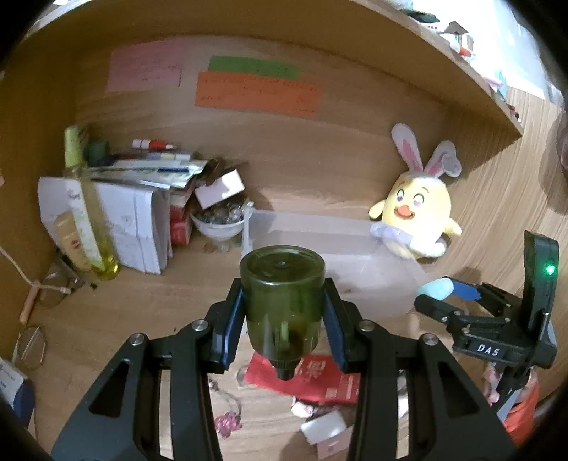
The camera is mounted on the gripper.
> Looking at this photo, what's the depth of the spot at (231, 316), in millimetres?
About 83 mm.
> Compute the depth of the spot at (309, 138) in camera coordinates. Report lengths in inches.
About 14.7 in.
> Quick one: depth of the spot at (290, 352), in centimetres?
About 9.4 cm.
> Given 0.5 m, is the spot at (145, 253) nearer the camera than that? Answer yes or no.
Yes.
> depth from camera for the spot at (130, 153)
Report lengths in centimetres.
About 30.2 cm.
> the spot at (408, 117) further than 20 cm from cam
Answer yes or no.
Yes.
